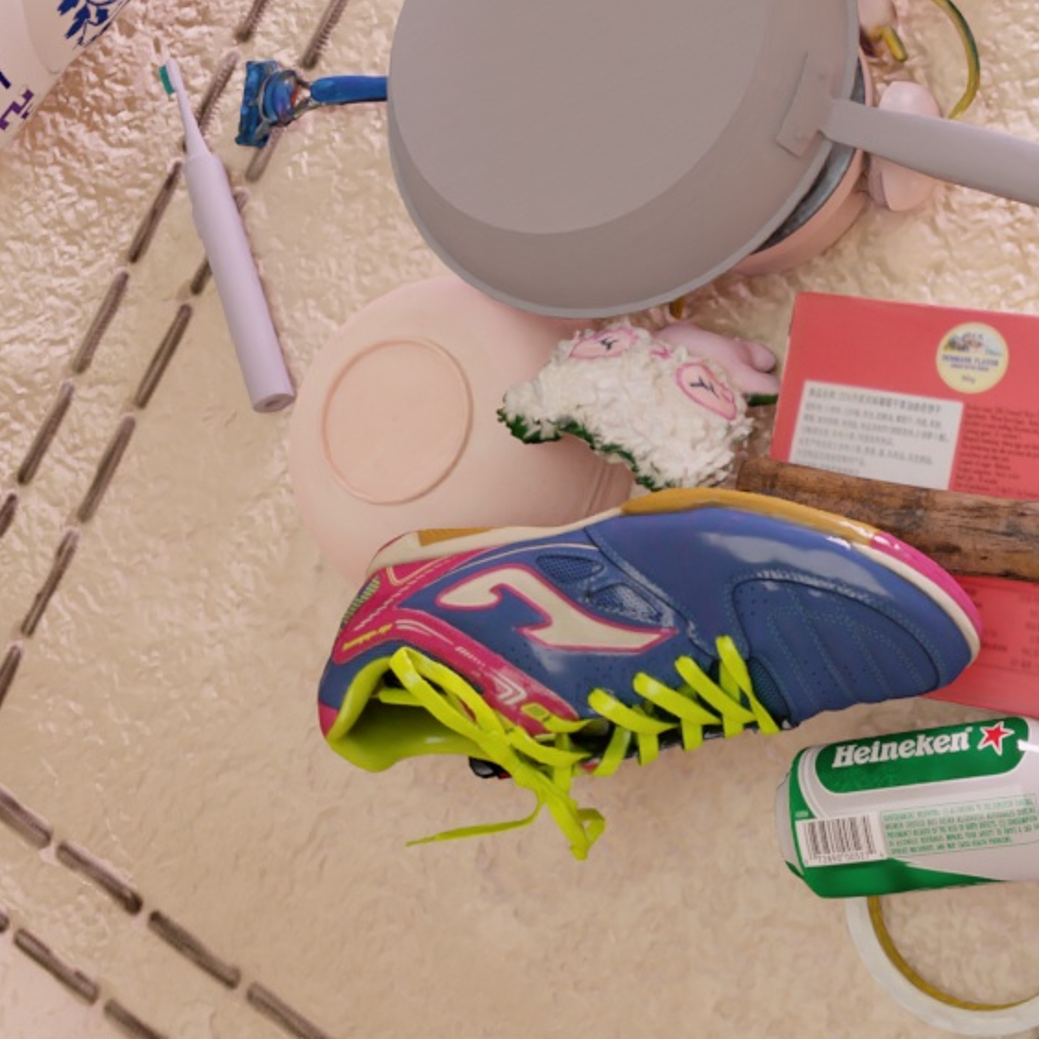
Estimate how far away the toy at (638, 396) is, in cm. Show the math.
Edges: (500, 403), (770, 402)
Real size across the view ~ 10.2 cm
Size in the image = sqrt((770 - 500)**2 + (403 - 402)**2) = 270 px
Focal length ~ 1700 px
Distance from the camera = focal length * real size / size in the image = 1700 * 10.2 / 270 = 64.2 cm
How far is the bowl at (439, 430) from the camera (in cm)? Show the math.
Edges: (324, 562), (631, 479)
Real size across the view ~ 12.8 cm
Size in the image = sqrt((631 - 324)**2 + (562 - 479)**2) = 318 px
Distance from the camera = focal length * real size / size in the image = 1700 * 12.8 / 318 = 68.4 cm
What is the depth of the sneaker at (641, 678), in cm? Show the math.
Edges: (319, 729), (972, 611)
Real size across the view ~ 22.7 cm
Size in the image = sqrt((972 - 319)**2 + (729 - 611)**2) = 664 px
Distance from the camera = focal length * real size / size in the image = 1700 * 22.7 / 664 = 58.1 cm
